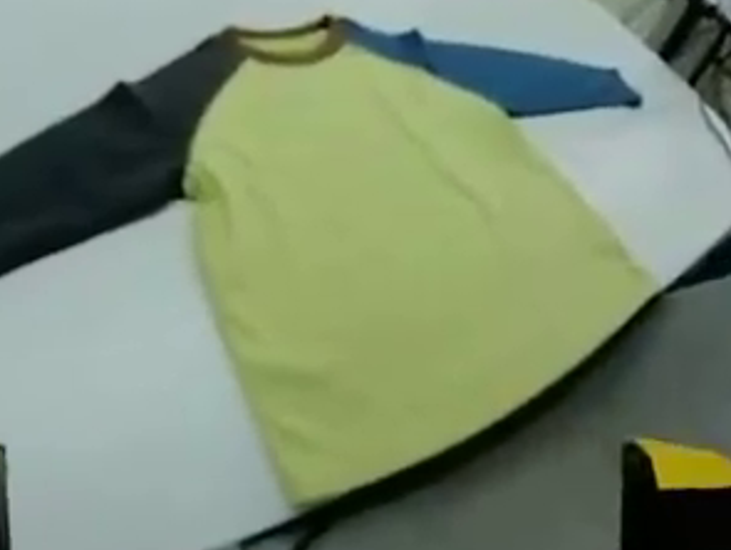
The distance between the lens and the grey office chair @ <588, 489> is 32.8 centimetres.
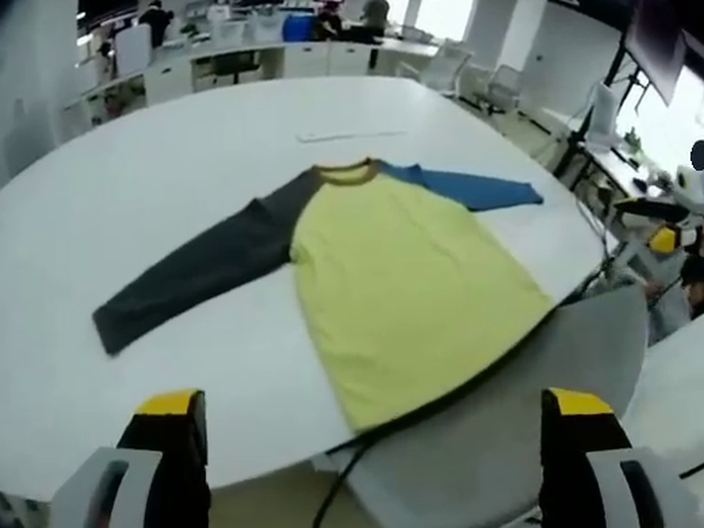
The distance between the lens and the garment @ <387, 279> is 38.6 centimetres.
